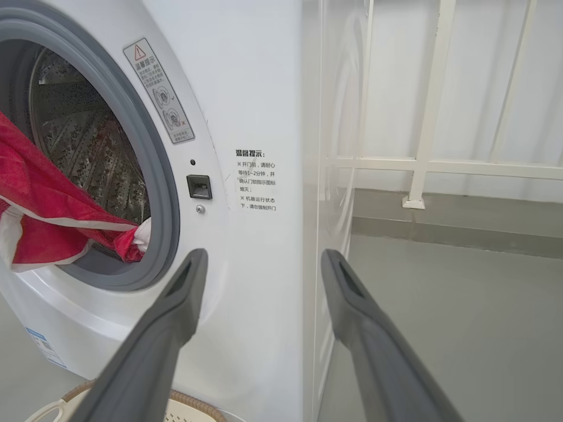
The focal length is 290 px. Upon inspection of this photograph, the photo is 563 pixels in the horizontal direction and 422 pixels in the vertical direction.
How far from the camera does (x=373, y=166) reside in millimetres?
1008

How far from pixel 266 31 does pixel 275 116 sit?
0.157 feet

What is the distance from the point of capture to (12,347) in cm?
62.0

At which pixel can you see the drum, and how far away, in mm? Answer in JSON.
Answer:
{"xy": [88, 129], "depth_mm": 552}

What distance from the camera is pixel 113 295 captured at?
0.374m

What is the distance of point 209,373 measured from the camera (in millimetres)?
345

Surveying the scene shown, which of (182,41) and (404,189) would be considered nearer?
(182,41)

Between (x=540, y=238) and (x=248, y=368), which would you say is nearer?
(x=248, y=368)

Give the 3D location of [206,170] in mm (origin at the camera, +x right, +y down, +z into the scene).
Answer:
(-64, -34, 236)

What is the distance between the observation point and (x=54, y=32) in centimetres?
21.5

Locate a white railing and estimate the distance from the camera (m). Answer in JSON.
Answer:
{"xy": [431, 117], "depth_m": 0.901}

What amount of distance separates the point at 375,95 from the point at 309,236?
2.850ft

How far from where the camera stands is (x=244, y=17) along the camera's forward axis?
0.160 m

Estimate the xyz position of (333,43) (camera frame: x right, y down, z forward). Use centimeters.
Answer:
(4.1, -13.2, 22.5)

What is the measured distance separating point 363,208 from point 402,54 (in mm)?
496

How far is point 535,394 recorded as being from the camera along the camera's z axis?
52.1 cm

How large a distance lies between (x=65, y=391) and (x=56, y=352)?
0.092m

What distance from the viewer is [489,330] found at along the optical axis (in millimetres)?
652

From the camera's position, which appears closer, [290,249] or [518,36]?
[290,249]
